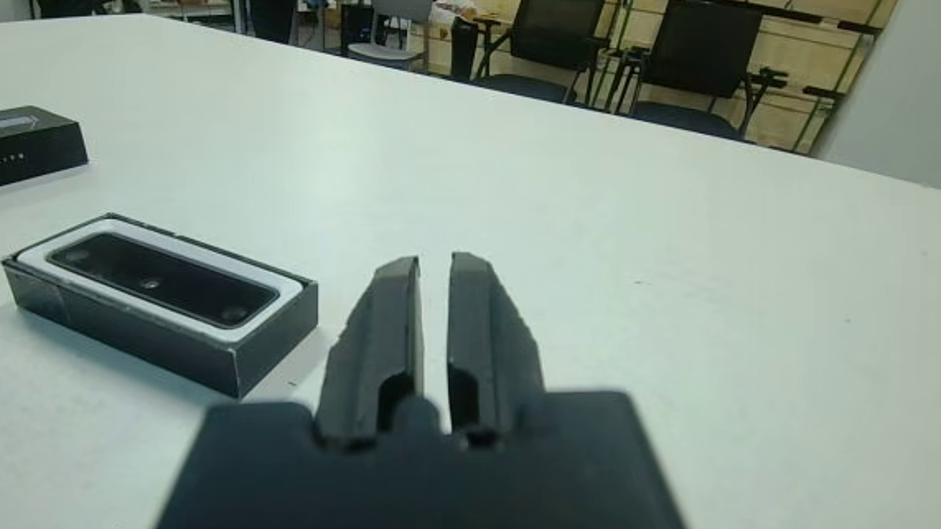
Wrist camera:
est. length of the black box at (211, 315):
10.9 cm
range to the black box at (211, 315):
16.6 cm
